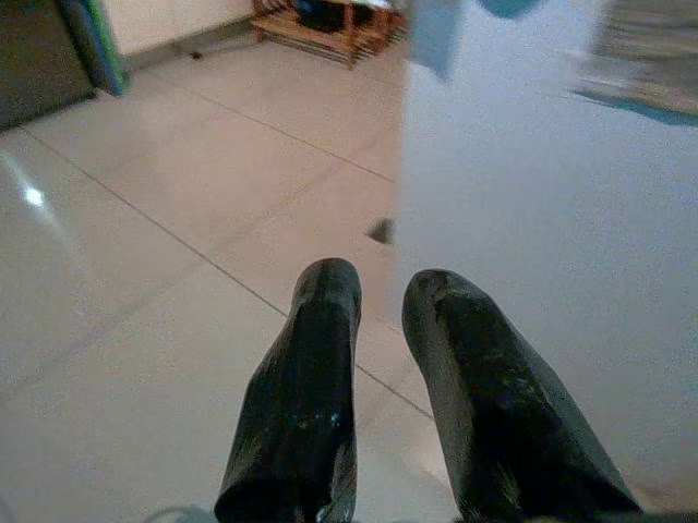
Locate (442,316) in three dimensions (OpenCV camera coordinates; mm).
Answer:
(16, 10, 77)

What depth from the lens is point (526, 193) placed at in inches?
21.42

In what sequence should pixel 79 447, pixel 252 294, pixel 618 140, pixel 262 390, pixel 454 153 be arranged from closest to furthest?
pixel 262 390
pixel 618 140
pixel 454 153
pixel 79 447
pixel 252 294

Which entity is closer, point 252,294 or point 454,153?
point 454,153

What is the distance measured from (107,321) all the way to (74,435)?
0.233m

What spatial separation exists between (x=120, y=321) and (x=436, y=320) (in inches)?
39.83

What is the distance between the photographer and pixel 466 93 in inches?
20.53

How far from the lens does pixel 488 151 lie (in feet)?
1.795

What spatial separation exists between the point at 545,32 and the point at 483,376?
1.538 ft

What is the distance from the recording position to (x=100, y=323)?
0.944m

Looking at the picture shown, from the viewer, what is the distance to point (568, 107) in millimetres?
452

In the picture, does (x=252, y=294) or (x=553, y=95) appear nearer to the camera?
(x=553, y=95)

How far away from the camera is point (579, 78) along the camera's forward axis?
42.9cm

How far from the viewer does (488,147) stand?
1.782 ft

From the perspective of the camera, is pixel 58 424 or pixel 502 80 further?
pixel 58 424

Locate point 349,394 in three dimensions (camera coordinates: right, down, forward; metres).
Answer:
(0.000, 0.019, 0.062)

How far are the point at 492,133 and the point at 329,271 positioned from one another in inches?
19.57

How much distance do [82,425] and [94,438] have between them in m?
0.038

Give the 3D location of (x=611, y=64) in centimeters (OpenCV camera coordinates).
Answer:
(24.1, -18.0, 40.4)

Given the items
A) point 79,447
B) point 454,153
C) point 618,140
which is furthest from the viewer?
point 79,447

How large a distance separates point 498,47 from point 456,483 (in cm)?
49.5

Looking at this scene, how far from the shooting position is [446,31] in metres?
0.495

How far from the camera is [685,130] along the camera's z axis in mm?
397
